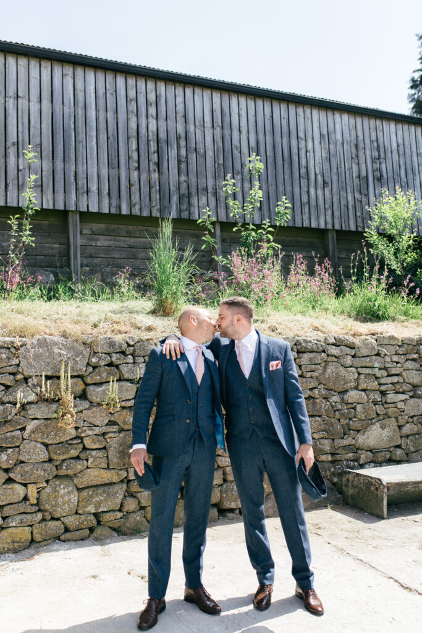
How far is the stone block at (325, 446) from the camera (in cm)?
519.5
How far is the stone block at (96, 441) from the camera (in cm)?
425.4
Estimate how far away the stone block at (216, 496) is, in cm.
465.6
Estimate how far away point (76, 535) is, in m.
4.098
